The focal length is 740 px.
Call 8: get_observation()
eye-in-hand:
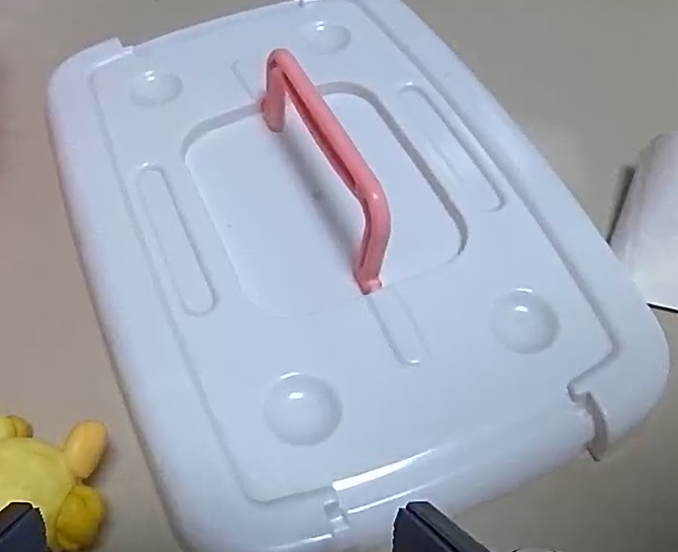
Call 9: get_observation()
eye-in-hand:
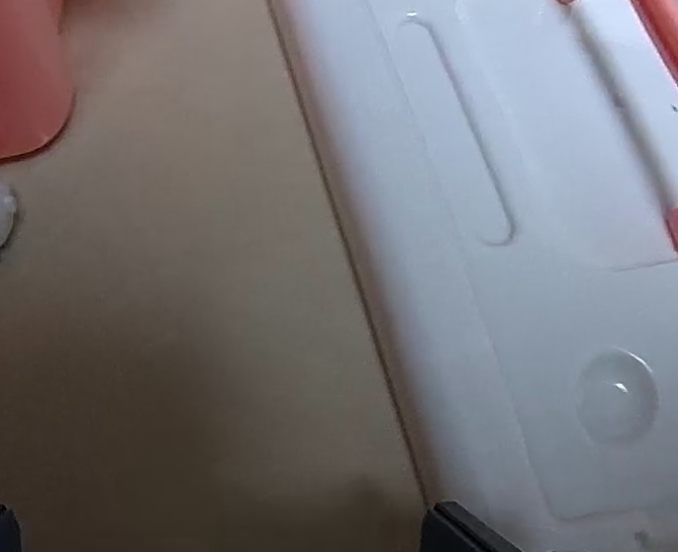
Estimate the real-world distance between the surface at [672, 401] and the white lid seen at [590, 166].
About 2.9 inches
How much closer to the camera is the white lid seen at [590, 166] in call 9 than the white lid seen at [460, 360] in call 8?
1.6 inches
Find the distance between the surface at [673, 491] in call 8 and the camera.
About 9.9 inches
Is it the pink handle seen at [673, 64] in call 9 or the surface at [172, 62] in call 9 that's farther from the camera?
The surface at [172, 62] in call 9
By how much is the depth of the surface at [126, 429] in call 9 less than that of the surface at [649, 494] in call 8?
2.1 inches
